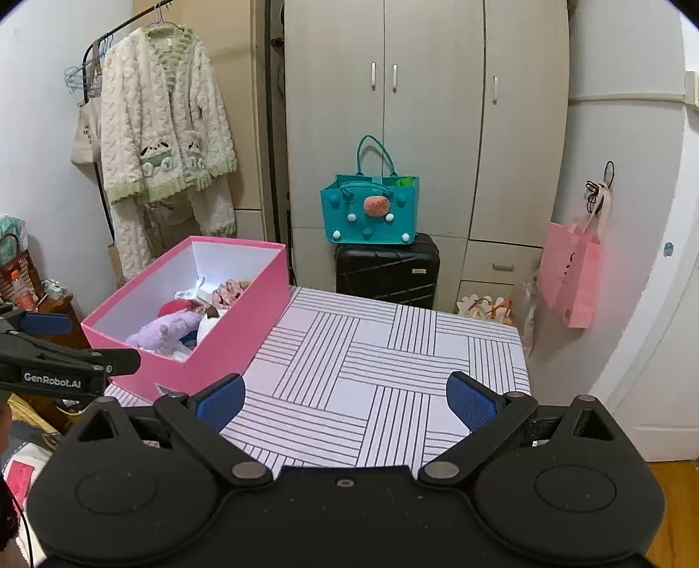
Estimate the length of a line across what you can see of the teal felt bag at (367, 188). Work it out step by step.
Real span ≈ 28.7 cm
Edge pixels: (323, 188), (418, 189)
Span in the image = sqrt((418 - 323)^2 + (189 - 188)^2) = 95 px
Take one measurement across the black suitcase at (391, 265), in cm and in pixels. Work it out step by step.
Real span ≈ 34.9 cm
Edge pixels: (333, 256), (439, 273)
Span in the image = sqrt((439 - 333)^2 + (273 - 256)^2) = 107 px
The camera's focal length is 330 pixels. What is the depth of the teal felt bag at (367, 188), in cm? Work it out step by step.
Distance = focal length * real span / span in the image = 330 * 28.7 / 95 = 99.7 cm
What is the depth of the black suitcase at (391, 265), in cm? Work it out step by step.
Distance = focal length * real span / span in the image = 330 * 34.9 / 107 = 107.6 cm
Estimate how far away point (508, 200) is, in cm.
105.9
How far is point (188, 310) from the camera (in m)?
0.43
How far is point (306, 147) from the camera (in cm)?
105.6
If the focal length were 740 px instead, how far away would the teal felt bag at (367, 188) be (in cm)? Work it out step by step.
Distance = focal length * real span / span in the image = 740 * 28.7 / 95 = 223.6 cm
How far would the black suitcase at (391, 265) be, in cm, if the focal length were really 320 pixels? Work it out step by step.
Distance = focal length * real span / span in the image = 320 * 34.9 / 107 = 104.4 cm
